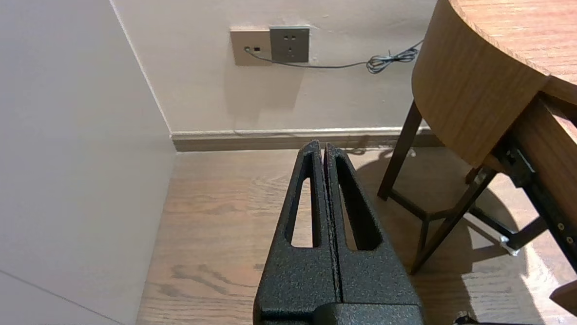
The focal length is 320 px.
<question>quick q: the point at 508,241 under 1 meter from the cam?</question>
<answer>yes</answer>
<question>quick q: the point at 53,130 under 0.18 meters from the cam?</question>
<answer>no</answer>
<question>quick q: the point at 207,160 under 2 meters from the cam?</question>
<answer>yes</answer>
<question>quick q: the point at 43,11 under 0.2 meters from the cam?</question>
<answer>no</answer>
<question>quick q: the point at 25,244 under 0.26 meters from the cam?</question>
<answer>no</answer>
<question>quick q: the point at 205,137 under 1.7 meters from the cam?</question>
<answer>yes</answer>
